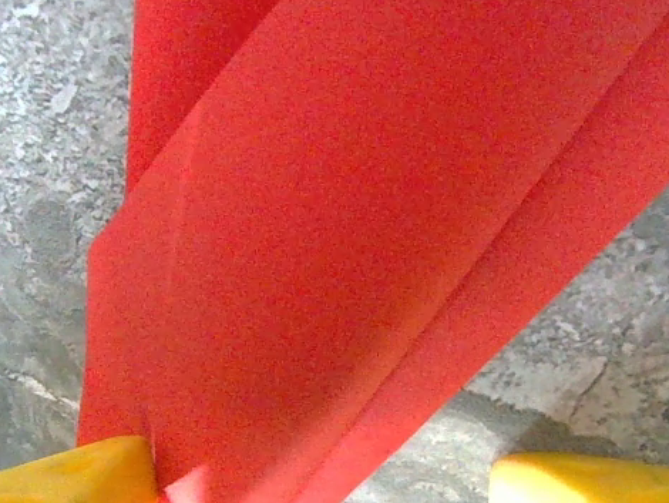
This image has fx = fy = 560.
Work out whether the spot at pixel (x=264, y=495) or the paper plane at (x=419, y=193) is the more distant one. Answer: The spot at pixel (x=264, y=495)
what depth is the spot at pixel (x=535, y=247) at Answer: About 0.072 metres
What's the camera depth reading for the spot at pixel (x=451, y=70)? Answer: About 0.066 metres
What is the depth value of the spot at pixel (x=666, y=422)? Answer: About 0.079 metres
